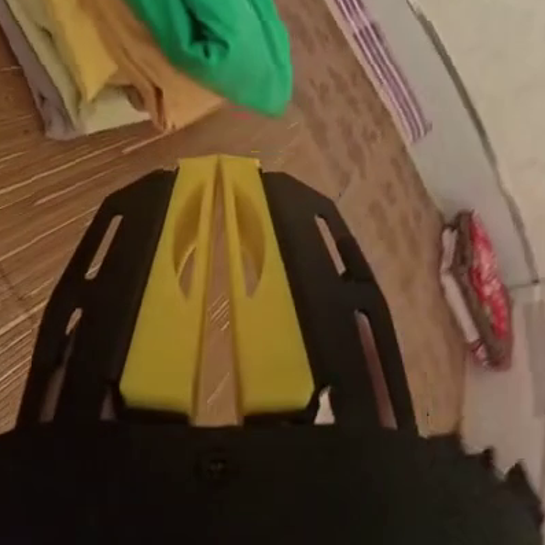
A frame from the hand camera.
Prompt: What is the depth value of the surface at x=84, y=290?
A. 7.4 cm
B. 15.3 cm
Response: A.

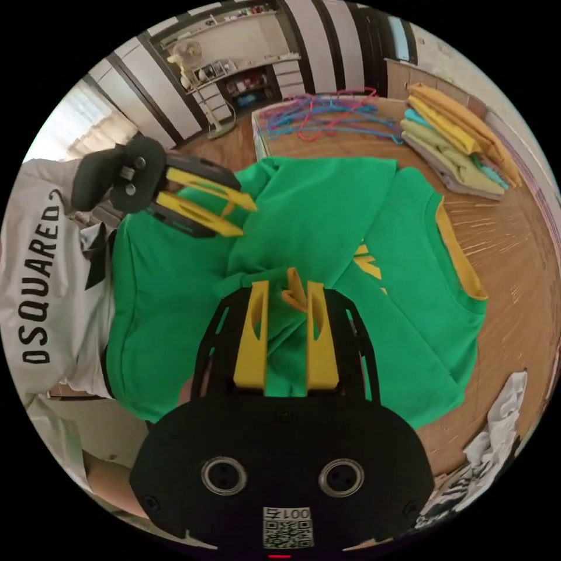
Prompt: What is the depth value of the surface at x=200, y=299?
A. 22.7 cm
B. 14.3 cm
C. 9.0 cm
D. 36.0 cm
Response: A.

